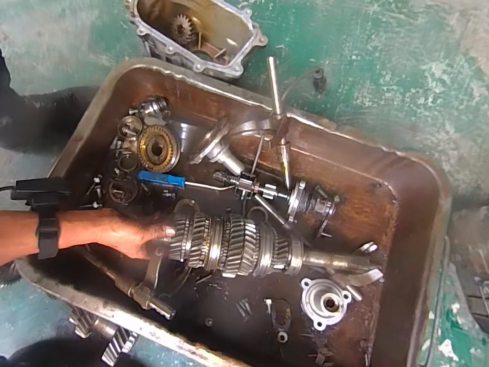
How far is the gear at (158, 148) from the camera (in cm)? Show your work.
Edge pixels: (158, 125), (158, 173)
Physical span across the line of sight ≈ 9.5 cm
Span in the image = 173 − 125 = 48 px
Focal length ≈ 280 px
Distance from the camera = focal length × physical span ÷ span in the image = 280 × 9.5 ÷ 48 = 55.4 cm
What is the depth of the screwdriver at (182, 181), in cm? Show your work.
Edge pixels: (136, 174), (233, 189)
Physical span across the line of sight ≈ 19.7 cm
Span in the image = √((233 − 136)² + (189 − 174)²) = 98 px
Distance from the camera = focal length × physical span ÷ span in the image = 280 × 19.7 ÷ 98 = 56.3 cm
